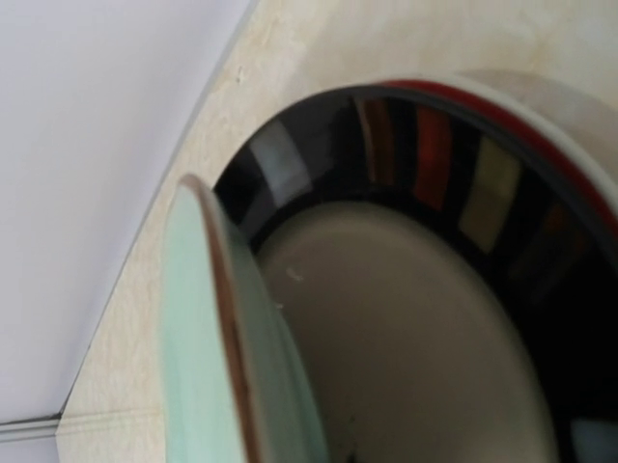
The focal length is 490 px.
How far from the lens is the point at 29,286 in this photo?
1.616 ft

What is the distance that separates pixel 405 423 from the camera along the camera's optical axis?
141 millimetres

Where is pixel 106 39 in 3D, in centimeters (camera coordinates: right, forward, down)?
(-12.6, 28.9, -12.3)

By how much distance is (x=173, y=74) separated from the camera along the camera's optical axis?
33.2 centimetres

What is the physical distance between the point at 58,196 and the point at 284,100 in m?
0.257

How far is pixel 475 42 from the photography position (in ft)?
0.482

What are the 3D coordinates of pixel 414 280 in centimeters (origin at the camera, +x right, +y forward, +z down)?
(3.2, 13.9, 1.4)

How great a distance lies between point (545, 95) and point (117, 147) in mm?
326

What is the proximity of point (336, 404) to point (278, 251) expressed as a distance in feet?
0.199

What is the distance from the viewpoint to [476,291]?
0.394ft

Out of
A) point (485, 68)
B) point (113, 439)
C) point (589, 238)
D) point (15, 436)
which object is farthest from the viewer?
point (15, 436)

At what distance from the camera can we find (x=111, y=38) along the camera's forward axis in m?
0.290

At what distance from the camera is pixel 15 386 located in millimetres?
712

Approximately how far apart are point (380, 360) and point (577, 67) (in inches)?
4.07

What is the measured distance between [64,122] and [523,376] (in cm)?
33.8

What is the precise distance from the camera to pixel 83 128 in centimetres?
34.3

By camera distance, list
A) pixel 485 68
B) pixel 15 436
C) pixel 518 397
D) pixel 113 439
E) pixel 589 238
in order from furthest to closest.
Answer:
pixel 15 436 > pixel 113 439 > pixel 485 68 > pixel 518 397 > pixel 589 238

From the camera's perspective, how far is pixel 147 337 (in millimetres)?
391

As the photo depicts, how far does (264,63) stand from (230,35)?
65mm

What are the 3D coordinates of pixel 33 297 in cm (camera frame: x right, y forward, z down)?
(-30.7, 51.3, 7.4)

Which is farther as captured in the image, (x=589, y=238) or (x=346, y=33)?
(x=346, y=33)

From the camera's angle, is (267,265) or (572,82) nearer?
(572,82)
